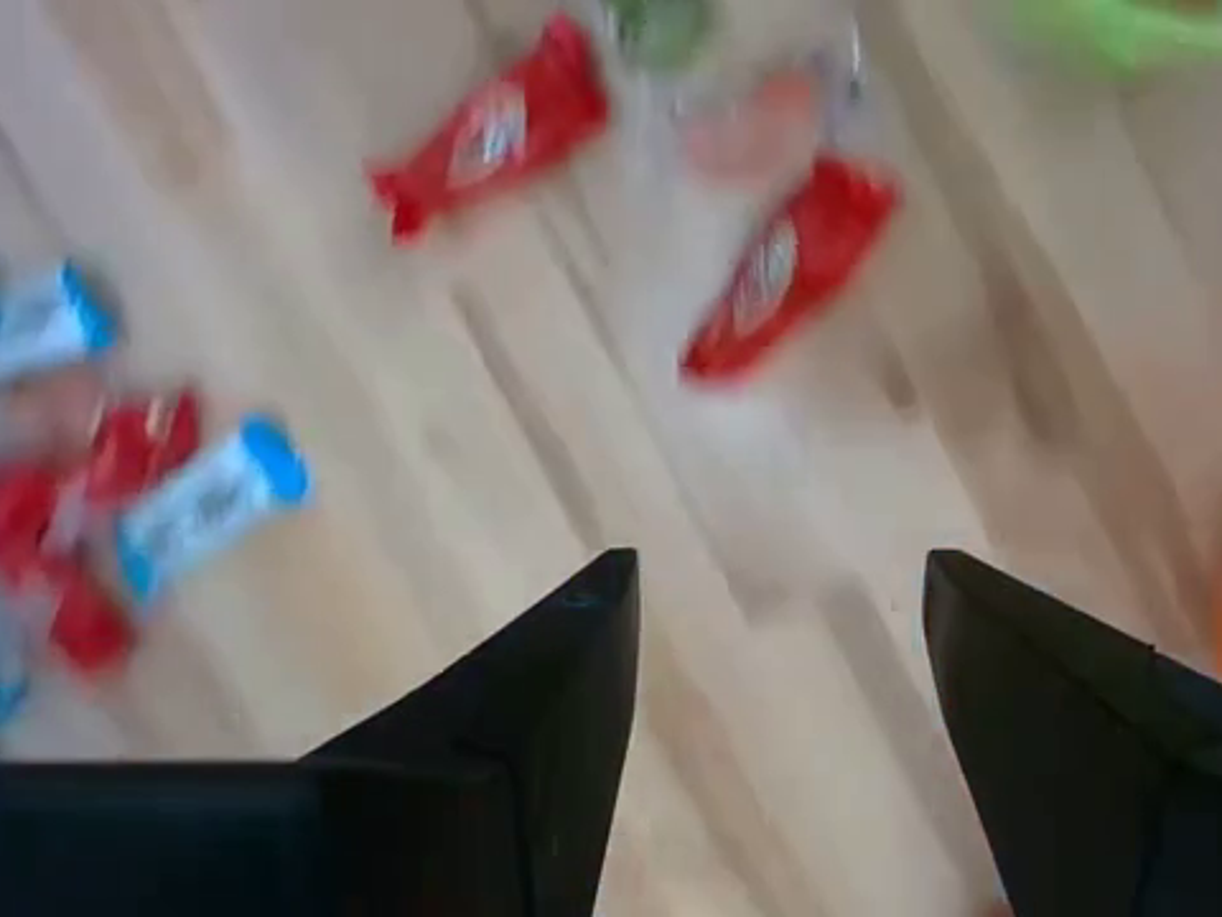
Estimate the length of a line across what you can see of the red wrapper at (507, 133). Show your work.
Physical size ≈ 8.6 cm
Edges: (393, 231), (594, 59)
Size in the image = √((594 − 393)² + (231 − 59)²) = 265 px
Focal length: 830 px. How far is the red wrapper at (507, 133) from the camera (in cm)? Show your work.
Depth = focal length × physical size ÷ size in the image = 830 × 8.6 ÷ 265 = 26.9 cm
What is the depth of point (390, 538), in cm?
32.0
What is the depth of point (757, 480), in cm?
28.8
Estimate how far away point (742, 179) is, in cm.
26.7
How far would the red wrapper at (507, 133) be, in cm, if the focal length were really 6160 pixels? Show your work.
Depth = focal length × physical size ÷ size in the image = 6160 × 8.6 ÷ 265 = 199.9 cm
